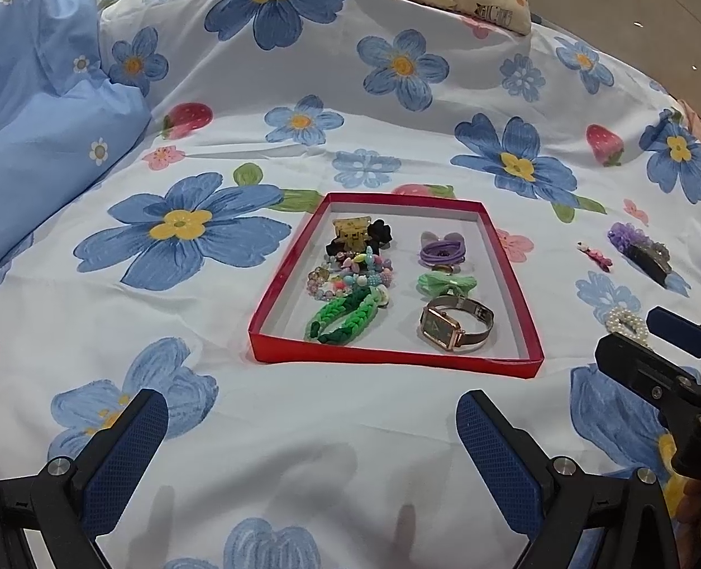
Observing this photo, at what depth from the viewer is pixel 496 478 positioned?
0.079m

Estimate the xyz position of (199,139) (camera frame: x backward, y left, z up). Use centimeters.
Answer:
(-57.0, 28.1, 27.9)

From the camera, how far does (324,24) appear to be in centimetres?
50.9

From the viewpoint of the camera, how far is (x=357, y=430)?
153 mm

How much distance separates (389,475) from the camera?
14.3cm

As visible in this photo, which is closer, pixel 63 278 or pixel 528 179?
pixel 63 278

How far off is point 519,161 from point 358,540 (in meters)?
0.691

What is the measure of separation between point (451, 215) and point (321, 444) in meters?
0.375

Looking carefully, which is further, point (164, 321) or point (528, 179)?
point (528, 179)

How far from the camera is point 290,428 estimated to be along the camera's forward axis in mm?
153

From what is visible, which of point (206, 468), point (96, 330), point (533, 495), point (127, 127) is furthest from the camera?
point (127, 127)

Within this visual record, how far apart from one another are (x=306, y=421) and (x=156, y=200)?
0.435 metres

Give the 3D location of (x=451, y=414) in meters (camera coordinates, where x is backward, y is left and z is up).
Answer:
(-0.174, -0.056, -0.070)

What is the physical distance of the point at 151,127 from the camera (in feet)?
1.946

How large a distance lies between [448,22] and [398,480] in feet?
2.425

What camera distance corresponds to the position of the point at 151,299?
0.276 meters

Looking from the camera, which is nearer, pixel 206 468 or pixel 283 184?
pixel 206 468

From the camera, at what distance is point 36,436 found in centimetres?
14.0

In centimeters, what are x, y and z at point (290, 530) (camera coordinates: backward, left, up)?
(-12.4, 2.4, -11.1)

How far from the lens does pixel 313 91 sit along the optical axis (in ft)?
1.927

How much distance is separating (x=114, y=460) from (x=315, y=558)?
10.4 cm

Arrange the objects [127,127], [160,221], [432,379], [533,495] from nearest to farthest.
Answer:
[533,495] < [432,379] < [160,221] < [127,127]

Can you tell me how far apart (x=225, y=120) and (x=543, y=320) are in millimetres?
636
